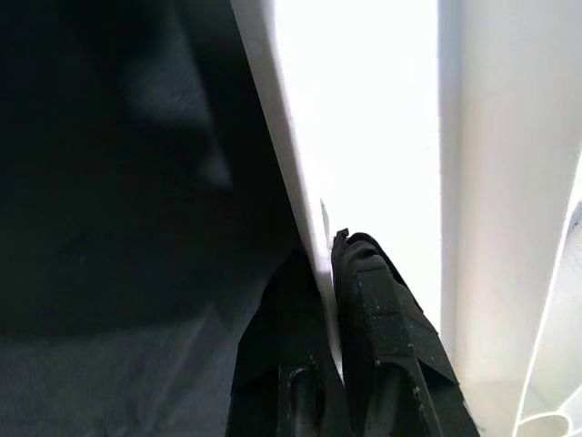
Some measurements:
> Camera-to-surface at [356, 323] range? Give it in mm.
It's roughly 67mm from the lens.
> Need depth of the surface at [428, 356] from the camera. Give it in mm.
61mm or so.
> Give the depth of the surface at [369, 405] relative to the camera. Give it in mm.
Roughly 63mm.
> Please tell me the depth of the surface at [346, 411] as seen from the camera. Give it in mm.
About 65mm from the camera.
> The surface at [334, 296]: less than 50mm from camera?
no
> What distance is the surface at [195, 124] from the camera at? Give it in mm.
Roughly 94mm from the viewpoint.
